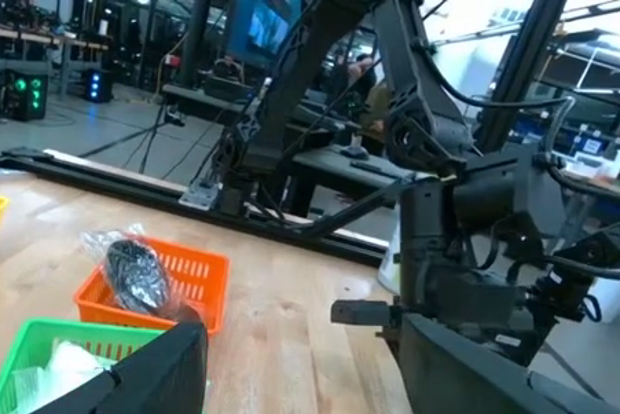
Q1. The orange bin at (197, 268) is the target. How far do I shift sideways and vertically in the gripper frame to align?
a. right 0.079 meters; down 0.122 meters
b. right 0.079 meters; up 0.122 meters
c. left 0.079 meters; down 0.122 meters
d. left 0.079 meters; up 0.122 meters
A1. c

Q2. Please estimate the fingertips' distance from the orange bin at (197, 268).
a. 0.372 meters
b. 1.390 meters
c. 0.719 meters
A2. a

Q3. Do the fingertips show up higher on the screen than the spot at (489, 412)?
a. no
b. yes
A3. b

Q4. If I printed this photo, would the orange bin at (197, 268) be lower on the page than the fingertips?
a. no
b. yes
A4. a

